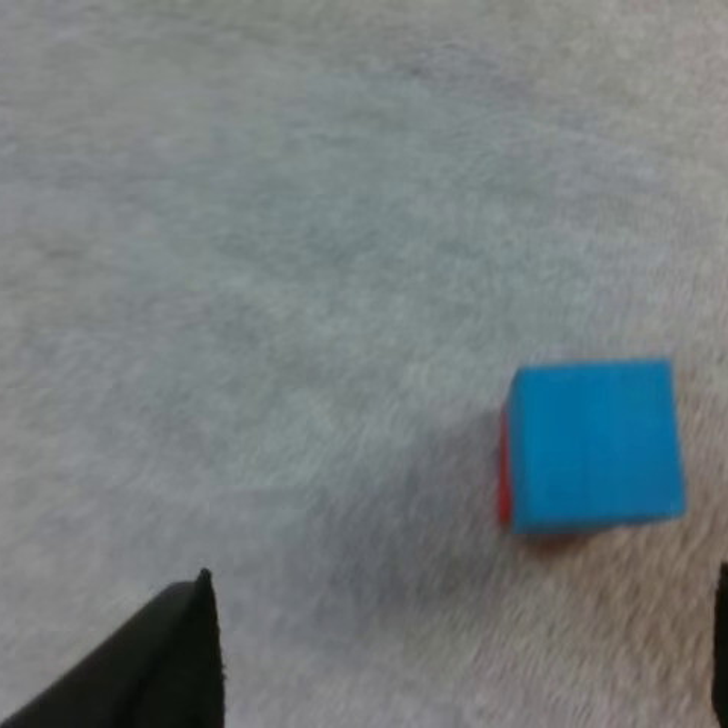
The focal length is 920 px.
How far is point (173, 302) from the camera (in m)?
0.325
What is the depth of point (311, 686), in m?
0.292
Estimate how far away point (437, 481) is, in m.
0.308
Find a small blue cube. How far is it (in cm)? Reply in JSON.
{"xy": [593, 443], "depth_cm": 23.3}
